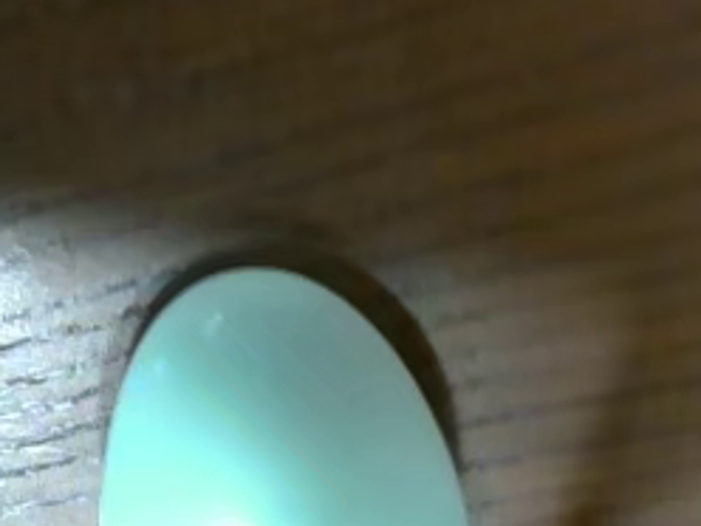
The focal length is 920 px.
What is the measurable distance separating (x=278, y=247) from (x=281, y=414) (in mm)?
14

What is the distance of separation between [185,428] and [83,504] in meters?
0.020

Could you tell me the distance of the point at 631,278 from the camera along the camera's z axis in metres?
0.082

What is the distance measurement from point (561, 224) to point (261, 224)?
24 millimetres

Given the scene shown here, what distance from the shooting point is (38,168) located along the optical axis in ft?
0.226

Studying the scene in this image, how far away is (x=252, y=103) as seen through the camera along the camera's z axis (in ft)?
0.227

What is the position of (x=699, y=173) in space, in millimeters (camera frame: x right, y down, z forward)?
(26, -7, 78)

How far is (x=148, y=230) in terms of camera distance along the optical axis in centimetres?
7.3

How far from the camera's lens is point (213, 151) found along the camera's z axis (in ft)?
0.232

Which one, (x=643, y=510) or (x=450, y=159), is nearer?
(x=450, y=159)

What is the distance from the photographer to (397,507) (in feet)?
0.259

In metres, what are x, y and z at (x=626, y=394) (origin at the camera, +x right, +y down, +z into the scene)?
(0.024, 0.012, 0.089)

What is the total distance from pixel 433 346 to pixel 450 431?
0.40 inches

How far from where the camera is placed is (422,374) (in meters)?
0.085

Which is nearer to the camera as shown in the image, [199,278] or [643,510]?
[199,278]

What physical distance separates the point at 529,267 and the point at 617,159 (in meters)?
0.011

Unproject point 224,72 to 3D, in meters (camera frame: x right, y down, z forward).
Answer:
(-0.009, -0.014, 0.068)

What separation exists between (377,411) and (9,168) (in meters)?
0.036

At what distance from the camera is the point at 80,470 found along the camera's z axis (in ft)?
0.278

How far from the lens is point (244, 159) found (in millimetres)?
71
